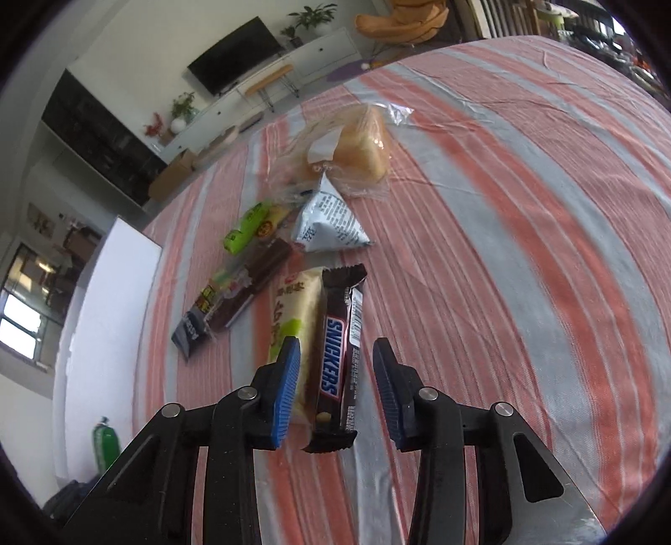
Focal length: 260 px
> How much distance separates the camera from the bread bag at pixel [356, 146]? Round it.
16 cm
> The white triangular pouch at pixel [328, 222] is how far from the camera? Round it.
15 cm
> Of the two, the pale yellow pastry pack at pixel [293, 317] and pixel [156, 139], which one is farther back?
pixel [156, 139]
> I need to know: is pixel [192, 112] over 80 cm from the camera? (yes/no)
yes
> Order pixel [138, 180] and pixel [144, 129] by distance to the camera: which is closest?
pixel [144, 129]
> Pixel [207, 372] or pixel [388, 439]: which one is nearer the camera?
pixel [388, 439]
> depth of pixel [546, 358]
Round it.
9 cm
